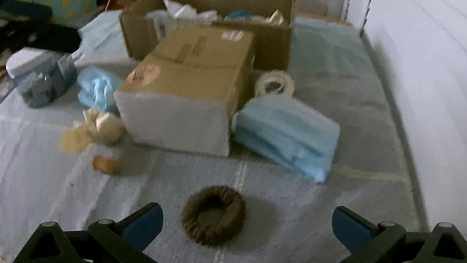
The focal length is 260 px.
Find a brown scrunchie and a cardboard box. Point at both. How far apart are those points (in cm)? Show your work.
Brown scrunchie: pixel (213, 215), depth ~ 17.9 cm
Cardboard box: pixel (182, 97), depth ~ 18.2 cm
Offset across the image ~ 8.6 cm
Depth offset = 18.2 - 17.9 = 0.3 cm
Distance = sqrt(offset across the image**2 + depth offset**2) = sqrt(8.6**2 + 0.3**2) = 8.6 cm
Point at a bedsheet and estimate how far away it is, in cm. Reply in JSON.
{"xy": [27, 183], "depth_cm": 19.0}
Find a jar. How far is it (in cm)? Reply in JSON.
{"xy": [40, 74], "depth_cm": 24.6}
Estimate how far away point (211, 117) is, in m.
0.189
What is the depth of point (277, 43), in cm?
27.7
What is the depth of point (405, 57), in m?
0.278
